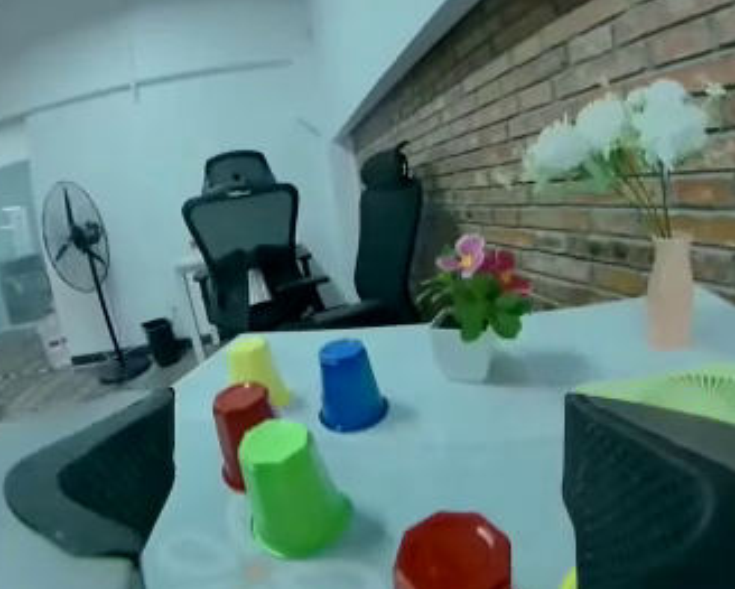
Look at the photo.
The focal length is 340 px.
The actual distance between the surface at 117,182 and the surface at 447,346 is close to 109.7in.
Of the surface at 594,139 and the surface at 447,346, the more distant from the viewpoint is the surface at 447,346.
The range from the camera to the surface at 559,229 is 28.8in.
Of the surface at 577,162 and the surface at 173,231, the more remote from the camera is the surface at 173,231.
Of the surface at 189,399 and the surface at 117,182, nearest the camera position is the surface at 189,399.
The estimated distance from the surface at 559,229 to the surface at 577,162 is 20.5in.
A straight line from the surface at 189,399 to the surface at 594,139 would be 22.0in long.
